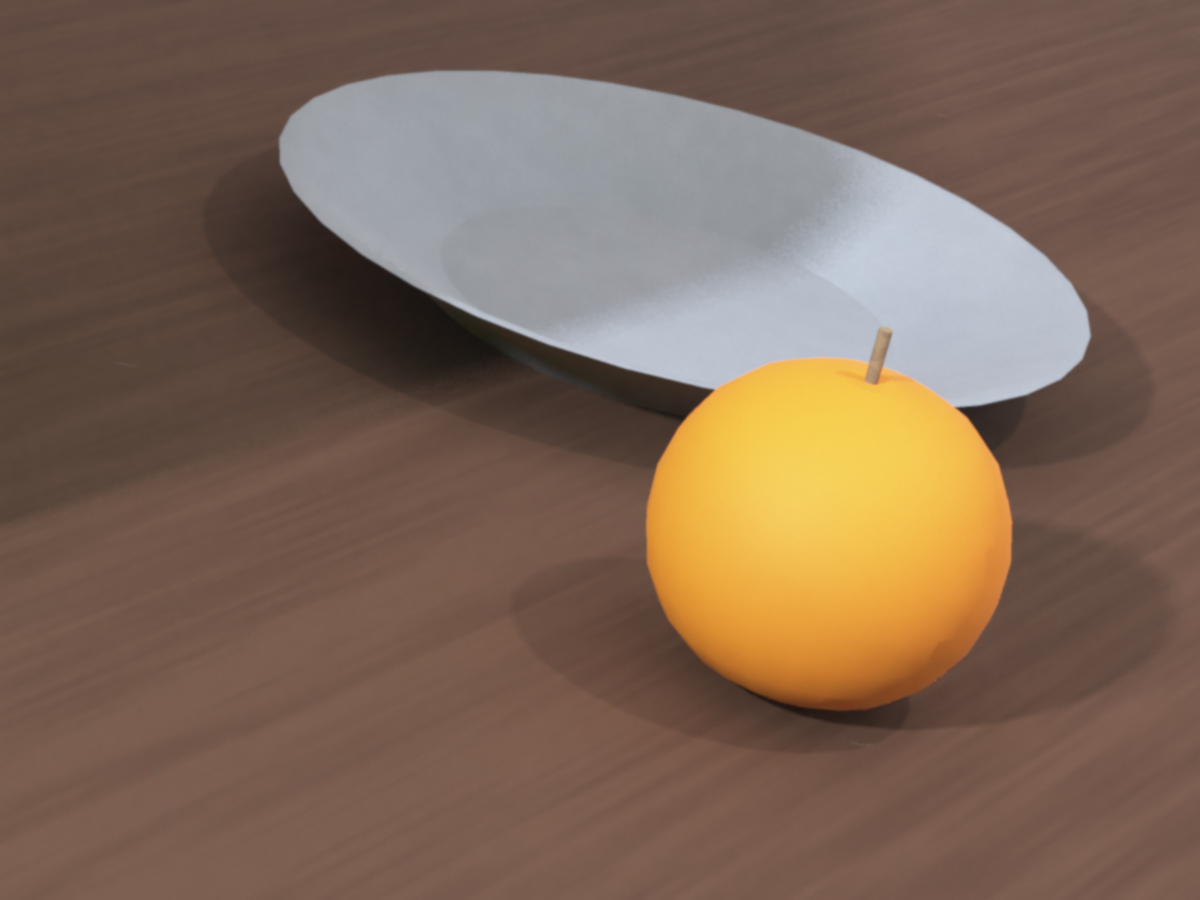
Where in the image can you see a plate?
(672, 238)

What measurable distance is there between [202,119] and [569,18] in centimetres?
17.4

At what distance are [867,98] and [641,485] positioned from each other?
30.3cm

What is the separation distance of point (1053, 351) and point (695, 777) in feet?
0.671

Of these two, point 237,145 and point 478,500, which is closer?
point 478,500

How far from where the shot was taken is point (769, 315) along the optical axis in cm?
79.0

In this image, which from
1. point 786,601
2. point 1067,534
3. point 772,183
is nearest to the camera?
point 786,601

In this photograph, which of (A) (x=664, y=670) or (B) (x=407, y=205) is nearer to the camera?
(A) (x=664, y=670)

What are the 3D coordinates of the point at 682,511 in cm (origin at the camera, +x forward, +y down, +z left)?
(60.4, 1.1, -1.4)

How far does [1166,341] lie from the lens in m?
0.848

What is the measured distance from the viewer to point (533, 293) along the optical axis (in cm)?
76.9

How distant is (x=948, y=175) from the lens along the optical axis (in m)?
0.927

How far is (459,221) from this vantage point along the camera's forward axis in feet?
2.619

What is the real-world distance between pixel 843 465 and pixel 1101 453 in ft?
0.626

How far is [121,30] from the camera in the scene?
2.886 feet

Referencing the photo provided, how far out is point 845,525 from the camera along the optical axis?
1.937 ft

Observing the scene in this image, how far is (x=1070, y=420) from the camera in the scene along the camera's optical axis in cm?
78.5

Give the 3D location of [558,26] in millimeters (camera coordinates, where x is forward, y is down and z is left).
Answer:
(969, -118, 12)
